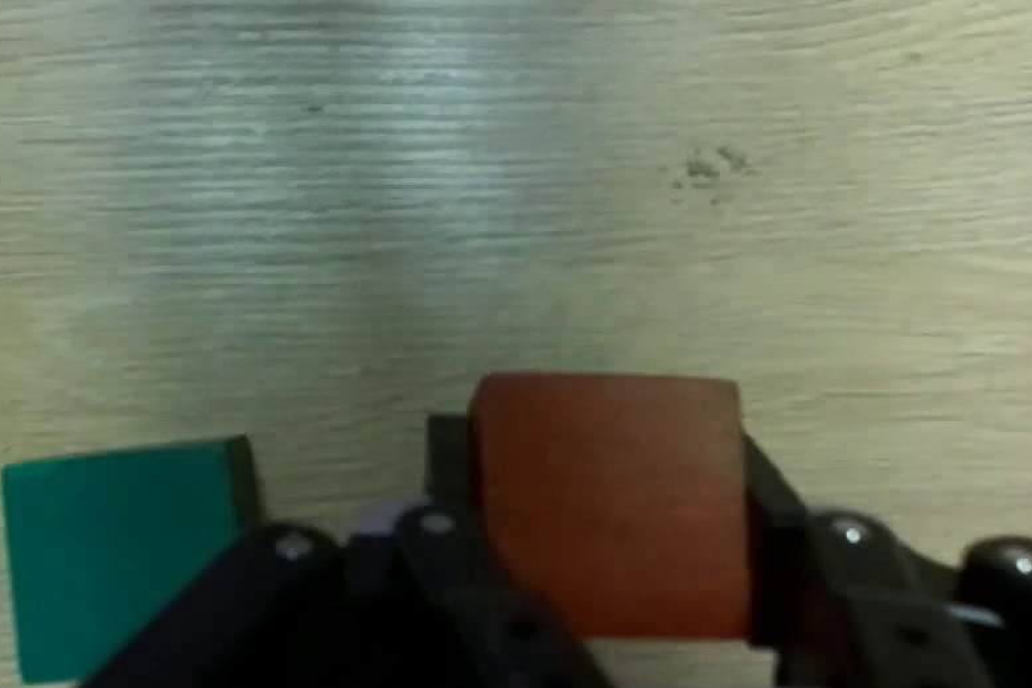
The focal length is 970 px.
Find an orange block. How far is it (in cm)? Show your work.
Position in the image: (608, 450)
Endpoints: (610, 375), (610, 635)
Size in pixels = 635 - 375 = 260 px
Physical size ≈ 4.1 cm
Distance = focal length × physical size / size in pixels = 970 × 4.1 / 260 = 15.3 cm
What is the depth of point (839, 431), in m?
0.283
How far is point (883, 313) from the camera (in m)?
0.283
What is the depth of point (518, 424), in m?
0.152
